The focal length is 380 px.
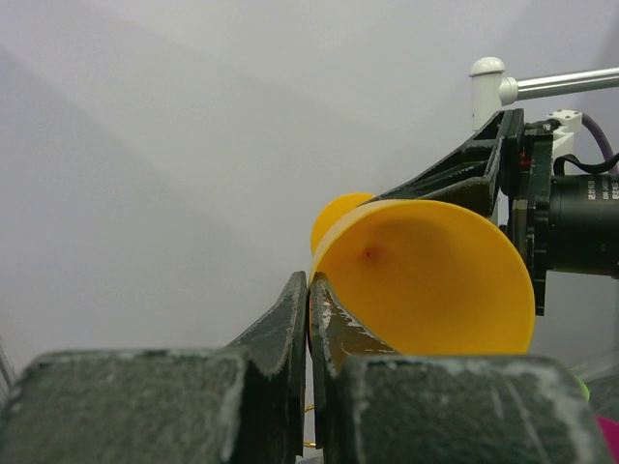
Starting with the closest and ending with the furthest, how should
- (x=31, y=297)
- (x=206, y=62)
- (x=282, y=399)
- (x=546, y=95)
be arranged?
(x=282, y=399) < (x=546, y=95) < (x=206, y=62) < (x=31, y=297)

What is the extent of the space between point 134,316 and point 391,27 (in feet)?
1.862

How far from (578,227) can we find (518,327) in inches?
3.75

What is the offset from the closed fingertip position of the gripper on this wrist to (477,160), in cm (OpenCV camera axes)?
(9.9, -6.1, 7.5)

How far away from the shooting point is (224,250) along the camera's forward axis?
562mm

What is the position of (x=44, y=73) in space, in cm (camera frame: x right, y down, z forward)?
(-34.9, -20.3, 48.1)

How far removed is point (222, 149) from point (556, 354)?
71.0 centimetres

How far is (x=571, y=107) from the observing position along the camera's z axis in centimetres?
60.1

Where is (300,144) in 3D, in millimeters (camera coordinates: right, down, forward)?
(-22, -125, 543)

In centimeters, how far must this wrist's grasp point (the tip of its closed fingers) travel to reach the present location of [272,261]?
43.0

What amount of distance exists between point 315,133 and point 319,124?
1.5cm

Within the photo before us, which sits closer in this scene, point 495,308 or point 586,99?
point 495,308

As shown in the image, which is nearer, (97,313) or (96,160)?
(96,160)

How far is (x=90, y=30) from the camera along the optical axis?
47.7cm

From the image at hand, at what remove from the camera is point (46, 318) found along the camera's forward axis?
1.824ft

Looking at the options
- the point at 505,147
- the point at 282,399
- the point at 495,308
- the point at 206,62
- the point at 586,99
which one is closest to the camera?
the point at 282,399

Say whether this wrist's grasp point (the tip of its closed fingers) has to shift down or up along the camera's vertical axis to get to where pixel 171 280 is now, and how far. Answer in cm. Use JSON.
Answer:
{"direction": "down", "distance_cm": 5.5}

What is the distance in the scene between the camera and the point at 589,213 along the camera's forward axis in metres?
0.190

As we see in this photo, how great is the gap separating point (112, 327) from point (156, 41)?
1.363 ft

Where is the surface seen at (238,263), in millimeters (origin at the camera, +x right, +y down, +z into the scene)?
(-116, 48, 569)

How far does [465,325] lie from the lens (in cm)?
15.4

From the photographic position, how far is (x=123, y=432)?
30 mm

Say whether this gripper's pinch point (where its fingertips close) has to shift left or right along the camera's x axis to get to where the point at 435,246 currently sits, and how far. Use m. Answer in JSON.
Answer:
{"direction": "right", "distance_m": 0.054}

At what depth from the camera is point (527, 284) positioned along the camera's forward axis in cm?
12.9

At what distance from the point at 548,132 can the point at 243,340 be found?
0.233 metres

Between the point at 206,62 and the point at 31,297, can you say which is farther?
the point at 31,297

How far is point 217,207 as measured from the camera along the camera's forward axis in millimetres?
546
